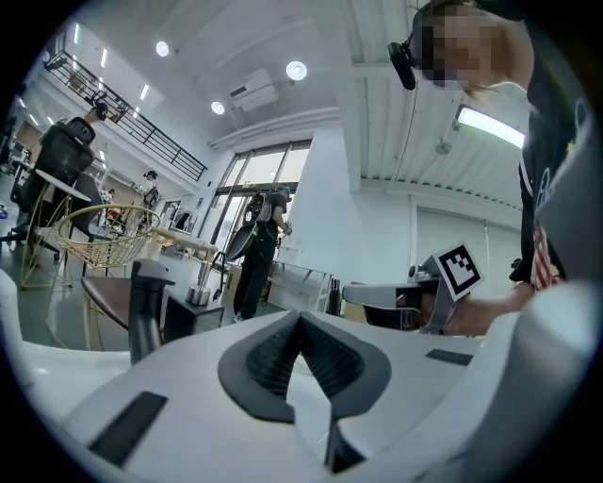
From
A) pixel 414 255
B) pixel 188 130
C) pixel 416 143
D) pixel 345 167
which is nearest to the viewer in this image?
pixel 416 143

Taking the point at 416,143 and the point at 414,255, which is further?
the point at 414,255

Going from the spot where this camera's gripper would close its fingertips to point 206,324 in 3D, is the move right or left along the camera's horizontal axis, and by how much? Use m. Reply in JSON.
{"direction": "left", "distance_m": 0.141}

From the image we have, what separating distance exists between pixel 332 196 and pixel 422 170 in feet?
5.580

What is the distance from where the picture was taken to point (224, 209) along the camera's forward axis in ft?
13.807

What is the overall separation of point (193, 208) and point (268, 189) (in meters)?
3.193

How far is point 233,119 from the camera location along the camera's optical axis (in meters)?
3.954

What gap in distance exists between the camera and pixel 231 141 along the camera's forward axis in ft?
15.192

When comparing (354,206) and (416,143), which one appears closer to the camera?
(416,143)

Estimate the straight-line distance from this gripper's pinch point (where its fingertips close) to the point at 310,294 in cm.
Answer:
223.2

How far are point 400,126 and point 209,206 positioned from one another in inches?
221.85

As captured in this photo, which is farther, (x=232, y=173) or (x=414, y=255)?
(x=232, y=173)

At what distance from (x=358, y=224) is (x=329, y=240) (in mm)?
585

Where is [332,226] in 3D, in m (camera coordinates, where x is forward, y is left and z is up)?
(2.536, -0.597, 0.199)

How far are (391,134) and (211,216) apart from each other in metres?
5.288

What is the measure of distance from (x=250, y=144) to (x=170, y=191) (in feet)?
13.476

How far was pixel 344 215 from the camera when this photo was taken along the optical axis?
252.3 centimetres

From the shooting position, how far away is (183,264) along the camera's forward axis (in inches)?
112.77

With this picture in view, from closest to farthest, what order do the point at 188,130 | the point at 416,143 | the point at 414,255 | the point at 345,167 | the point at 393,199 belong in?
1. the point at 416,143
2. the point at 414,255
3. the point at 393,199
4. the point at 345,167
5. the point at 188,130

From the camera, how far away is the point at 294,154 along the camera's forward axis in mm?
4007

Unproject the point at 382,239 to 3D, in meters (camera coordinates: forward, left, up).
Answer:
(2.184, -1.389, -0.023)

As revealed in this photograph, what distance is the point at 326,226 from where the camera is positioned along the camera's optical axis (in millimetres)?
2573

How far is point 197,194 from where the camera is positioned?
4.725 meters

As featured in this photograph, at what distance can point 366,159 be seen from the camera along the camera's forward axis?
2.028m

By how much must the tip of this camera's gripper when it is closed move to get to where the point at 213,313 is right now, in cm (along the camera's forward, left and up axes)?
(6.4, 13.3, -5.8)

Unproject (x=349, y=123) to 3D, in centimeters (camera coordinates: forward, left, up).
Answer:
(132.5, -57.4, 132.5)

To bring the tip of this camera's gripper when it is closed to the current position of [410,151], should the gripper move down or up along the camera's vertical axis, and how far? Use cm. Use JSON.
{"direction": "up", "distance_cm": 131.0}
